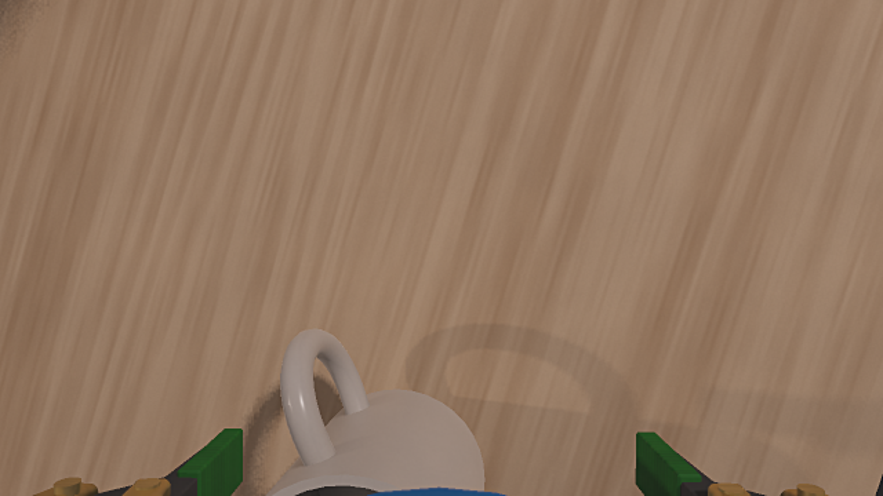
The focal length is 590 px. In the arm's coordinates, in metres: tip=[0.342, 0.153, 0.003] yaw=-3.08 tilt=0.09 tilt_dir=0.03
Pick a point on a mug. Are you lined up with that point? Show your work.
Mug: pixel (367, 431)
Spot straight below the gripper: (460, 368)
Offset right in the picture ≈ -0.029 m
Offset up in the picture ≈ -0.009 m
Picture right, in the arm's axes = (cos(yaw), sin(yaw)) = (cos(-3.08), sin(-3.08)) = (-0.998, -0.062)
Picture up, in the arm's axes = (-sin(yaw), cos(yaw)) = (0.062, -0.998)
Move = offset right · picture right + offset up · picture up = -0.029 · (-0.998, -0.062) + (-0.009) · (0.062, -0.998) = (0.028, 0.011) m
New position = tip + move = (0.342, 0.153) + (0.028, 0.011) = (0.370, 0.164) m
Distance to move = √(0.028² + 0.011²) = 0.030 m
Lined up (within 0.02 m)? 0.030 ≥ 0.02, so no
